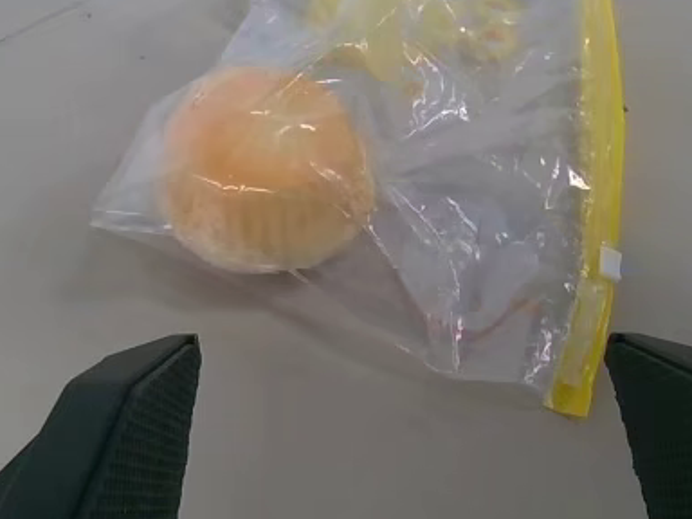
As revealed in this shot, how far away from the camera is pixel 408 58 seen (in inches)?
9.18

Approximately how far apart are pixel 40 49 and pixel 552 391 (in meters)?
0.23

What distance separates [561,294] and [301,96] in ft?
0.29

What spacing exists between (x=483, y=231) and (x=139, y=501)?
142mm

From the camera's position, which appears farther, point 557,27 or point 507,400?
point 557,27

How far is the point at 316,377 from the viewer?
0.18 metres

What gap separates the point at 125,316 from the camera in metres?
0.19

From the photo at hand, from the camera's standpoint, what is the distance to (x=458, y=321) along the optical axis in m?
0.18

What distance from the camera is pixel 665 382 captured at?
8.4 cm

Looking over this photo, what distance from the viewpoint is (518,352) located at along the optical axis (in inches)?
6.89

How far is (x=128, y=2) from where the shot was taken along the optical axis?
0.30 metres

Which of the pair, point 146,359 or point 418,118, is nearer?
point 146,359

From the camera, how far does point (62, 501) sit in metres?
0.06

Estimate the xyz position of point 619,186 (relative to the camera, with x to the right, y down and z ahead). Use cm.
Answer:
(7.8, -2.1, 20.2)

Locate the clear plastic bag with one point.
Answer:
(480, 190)

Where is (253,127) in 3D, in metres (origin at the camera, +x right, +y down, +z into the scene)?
(-0.024, -0.035, 0.191)

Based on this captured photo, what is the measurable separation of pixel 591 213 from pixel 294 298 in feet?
0.27

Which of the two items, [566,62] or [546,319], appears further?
[566,62]
